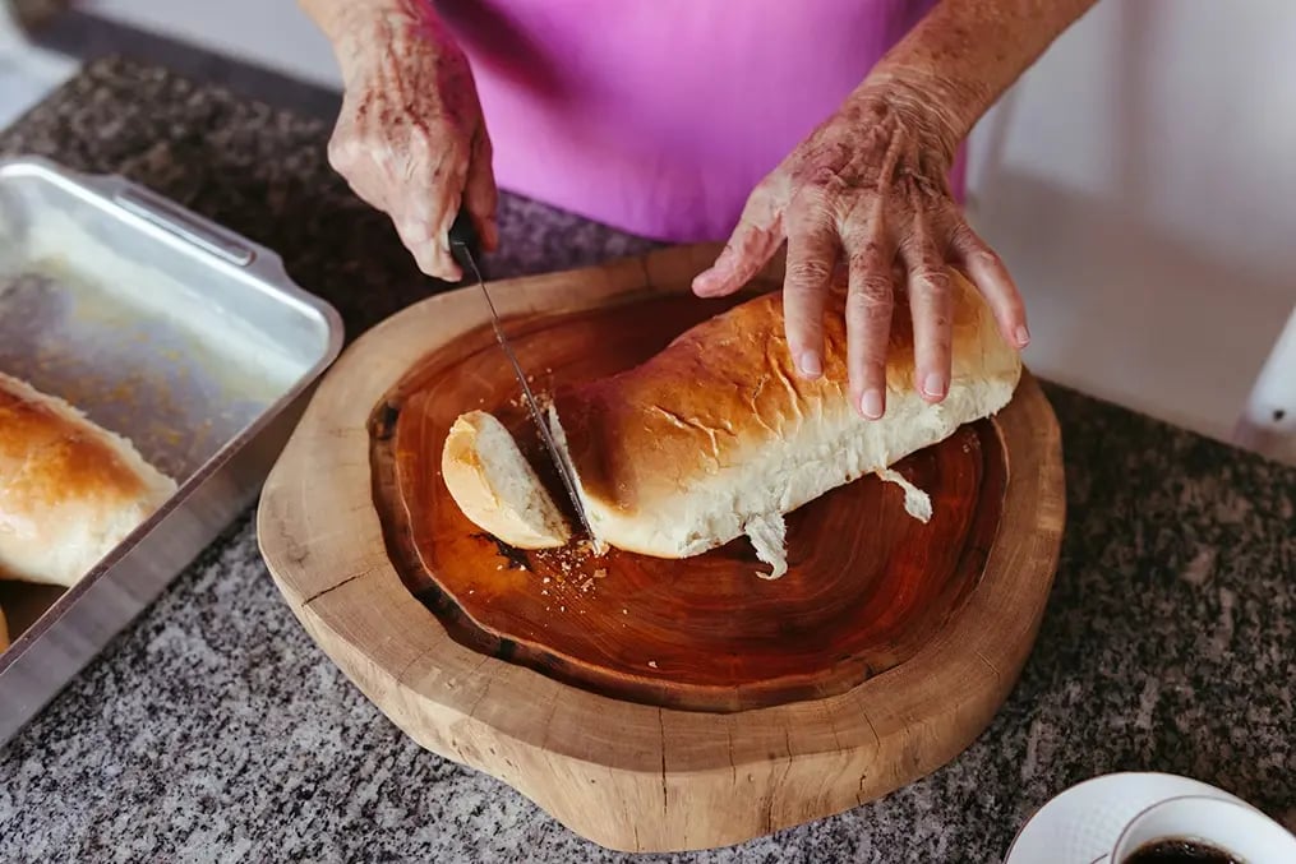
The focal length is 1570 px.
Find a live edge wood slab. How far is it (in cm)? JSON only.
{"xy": [633, 628], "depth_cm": 77.2}
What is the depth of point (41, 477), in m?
0.844
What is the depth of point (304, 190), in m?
1.071
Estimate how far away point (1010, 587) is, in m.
0.777
